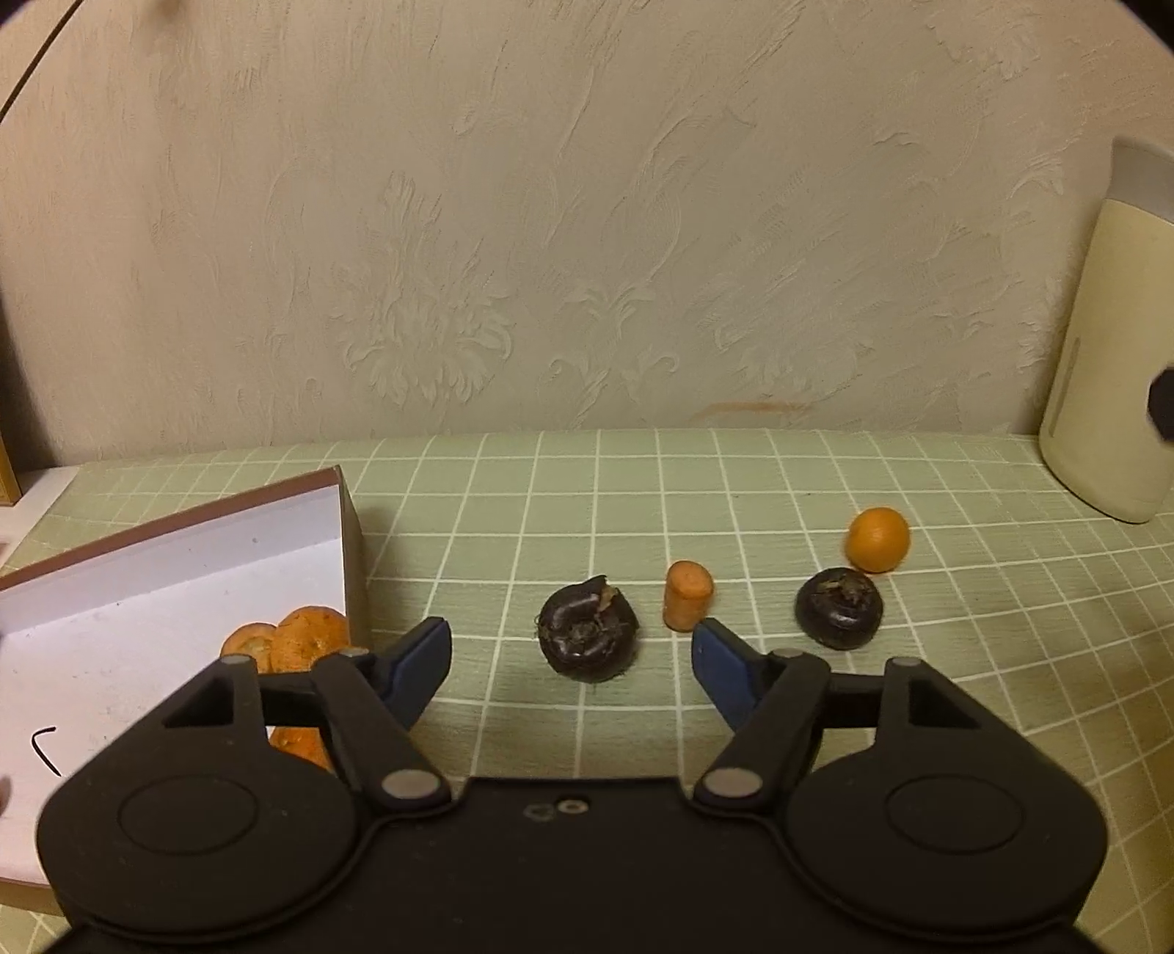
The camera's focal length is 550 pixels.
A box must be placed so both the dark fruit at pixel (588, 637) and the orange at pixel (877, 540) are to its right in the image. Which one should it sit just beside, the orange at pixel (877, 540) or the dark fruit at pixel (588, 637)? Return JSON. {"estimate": "the dark fruit"}
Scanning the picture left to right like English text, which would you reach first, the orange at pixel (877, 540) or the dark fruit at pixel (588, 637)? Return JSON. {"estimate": "the dark fruit"}
